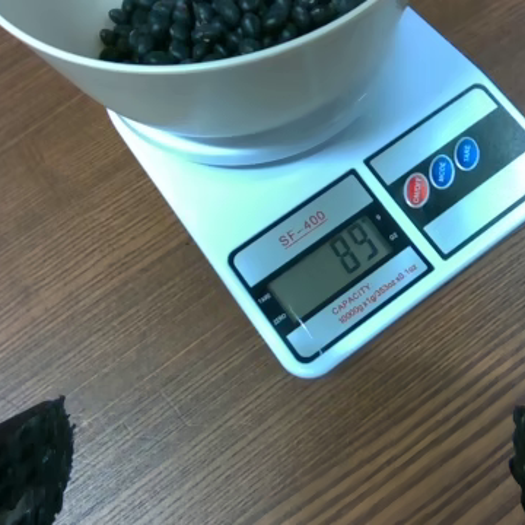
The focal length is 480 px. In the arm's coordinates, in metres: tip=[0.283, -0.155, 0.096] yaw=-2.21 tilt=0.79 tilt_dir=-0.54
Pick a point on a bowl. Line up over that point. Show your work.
Bowl: at (241, 95)
Going straight down, the gripper lands at: (325, 429)
Offset right in the image ≈ -0.021 m
Offset up in the image ≈ 0.097 m
Image right, in the arm's axes = (cos(yaw), sin(yaw)) = (cos(-2.21), sin(-2.21)) = (-0.597, -0.803)
Image up, in the arm's axes = (-sin(yaw), cos(yaw)) = (0.803, -0.597)
Move = offset right × image right + offset up × image up = -0.021 × (-0.597, -0.803) + 0.097 × (0.803, -0.597) = (0.090, -0.041) m
New position = tip + move = (0.283, -0.155) + (0.090, -0.041) = (0.373, -0.196) m
Length of the move = √(0.090² + (-0.041)²) = 0.099 m
Already lined up (within 0.02 m)? 0.099 ≥ 0.02, so no
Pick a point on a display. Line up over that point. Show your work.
Display: at (352, 250)
Going straight down, the gripper lands at: (325, 429)
Offset right in the image ≈ 0.013 m
Offset up in the image ≈ 0.072 m
Image right, in the arm's axes = (cos(yaw), sin(yaw)) = (cos(-2.21), sin(-2.21)) = (-0.597, -0.803)
Image up, in the arm's axes = (-sin(yaw), cos(yaw)) = (0.803, -0.597)
Move = offset right × image right + offset up × image up = 0.013 × (-0.597, -0.803) + 0.072 × (0.803, -0.597) = (0.050, -0.053) m
New position = tip + move = (0.283, -0.155) + (0.050, -0.053) = (0.333, -0.208) m
Length of the move = √(0.050² + (-0.053)²) = 0.073 m
Already lined up (within 0.02 m)? 0.073 ≥ 0.02, so no
